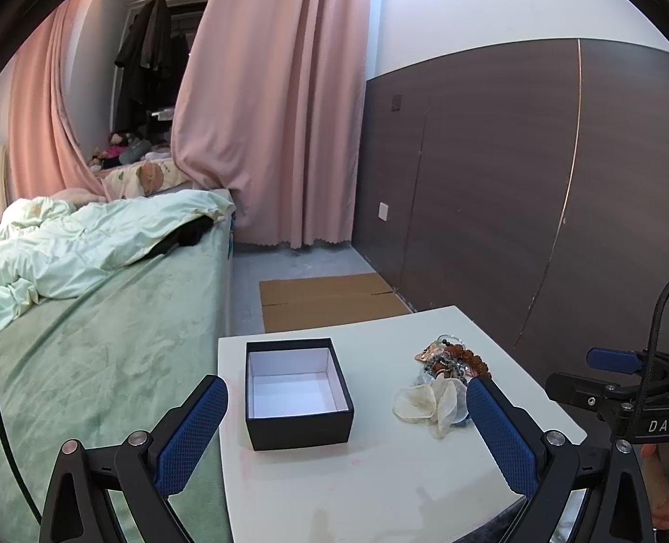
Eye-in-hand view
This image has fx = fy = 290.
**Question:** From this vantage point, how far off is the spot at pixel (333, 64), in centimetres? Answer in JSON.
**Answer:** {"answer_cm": 137.5}

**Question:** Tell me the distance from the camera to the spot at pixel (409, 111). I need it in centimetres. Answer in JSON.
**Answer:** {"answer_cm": 119.8}

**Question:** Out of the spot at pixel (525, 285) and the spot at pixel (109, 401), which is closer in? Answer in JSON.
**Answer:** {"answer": "spot at pixel (109, 401)"}

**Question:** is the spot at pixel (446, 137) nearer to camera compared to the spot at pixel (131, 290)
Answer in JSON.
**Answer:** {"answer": false}

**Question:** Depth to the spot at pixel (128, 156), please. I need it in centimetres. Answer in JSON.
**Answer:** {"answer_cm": 165.1}

